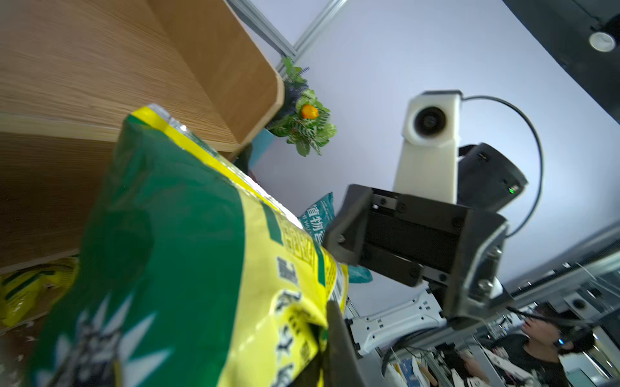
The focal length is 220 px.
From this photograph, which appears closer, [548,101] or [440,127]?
[440,127]

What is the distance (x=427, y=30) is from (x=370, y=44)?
6.89 inches

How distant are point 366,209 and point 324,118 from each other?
500mm

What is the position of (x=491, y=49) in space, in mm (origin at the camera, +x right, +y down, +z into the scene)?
(531, -390, 639)

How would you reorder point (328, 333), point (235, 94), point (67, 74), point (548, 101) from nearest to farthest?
point (328, 333) < point (67, 74) < point (235, 94) < point (548, 101)

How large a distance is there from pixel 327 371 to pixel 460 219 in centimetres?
13.4

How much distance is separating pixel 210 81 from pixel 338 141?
607 mm

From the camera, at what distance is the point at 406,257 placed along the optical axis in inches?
6.83

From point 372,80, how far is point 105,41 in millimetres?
736

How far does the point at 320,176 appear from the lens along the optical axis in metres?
0.841

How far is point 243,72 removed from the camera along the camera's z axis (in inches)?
8.94

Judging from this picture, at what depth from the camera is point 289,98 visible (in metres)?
0.563

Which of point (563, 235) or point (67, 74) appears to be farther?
point (563, 235)

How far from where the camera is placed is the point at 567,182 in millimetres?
600

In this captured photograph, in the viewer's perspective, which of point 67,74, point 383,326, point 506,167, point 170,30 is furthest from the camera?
point 383,326

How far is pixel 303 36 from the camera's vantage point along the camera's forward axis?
794mm

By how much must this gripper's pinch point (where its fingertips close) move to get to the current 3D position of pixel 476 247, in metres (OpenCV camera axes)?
(0.083, -0.023, 0.014)

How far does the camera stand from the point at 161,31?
0.838ft

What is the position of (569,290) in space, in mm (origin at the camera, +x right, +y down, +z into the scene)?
(669, 244, 562)

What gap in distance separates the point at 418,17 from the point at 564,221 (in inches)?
27.93

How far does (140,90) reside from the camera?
0.567ft

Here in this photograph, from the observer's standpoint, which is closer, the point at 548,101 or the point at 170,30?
the point at 170,30

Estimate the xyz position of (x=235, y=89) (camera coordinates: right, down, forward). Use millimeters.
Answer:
(-81, -102, 233)

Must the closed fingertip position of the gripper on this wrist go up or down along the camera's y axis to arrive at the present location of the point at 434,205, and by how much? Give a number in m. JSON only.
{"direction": "up", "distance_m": 0.041}

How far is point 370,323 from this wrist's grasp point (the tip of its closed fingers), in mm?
472

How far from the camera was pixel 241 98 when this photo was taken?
0.231 metres

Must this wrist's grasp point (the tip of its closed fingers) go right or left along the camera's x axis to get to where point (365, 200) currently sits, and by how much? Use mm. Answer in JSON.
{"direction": "right", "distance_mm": 43}
